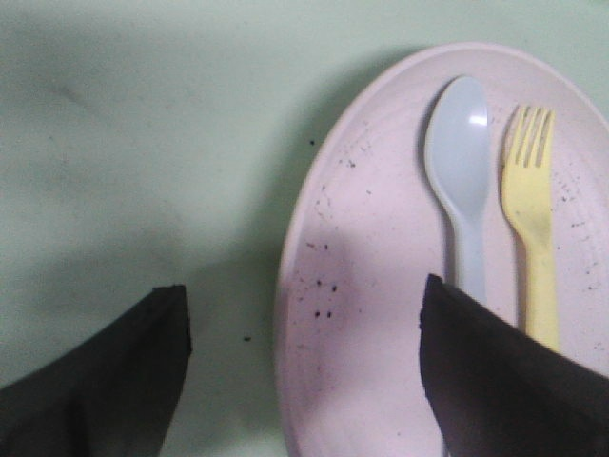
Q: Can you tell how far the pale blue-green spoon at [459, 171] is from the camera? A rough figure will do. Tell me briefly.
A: Approximately 18 cm.
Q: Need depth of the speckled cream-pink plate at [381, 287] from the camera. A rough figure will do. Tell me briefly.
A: Around 16 cm.
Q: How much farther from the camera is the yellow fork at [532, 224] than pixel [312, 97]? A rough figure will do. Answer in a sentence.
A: My estimate is 3 cm.
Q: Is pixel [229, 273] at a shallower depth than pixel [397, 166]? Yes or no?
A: Yes
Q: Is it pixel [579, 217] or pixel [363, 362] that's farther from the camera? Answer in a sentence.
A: Pixel [579, 217] is more distant.
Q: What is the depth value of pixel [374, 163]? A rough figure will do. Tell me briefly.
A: Maybe 17 cm.
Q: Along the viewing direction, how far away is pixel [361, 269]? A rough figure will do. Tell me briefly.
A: 16 cm or so.
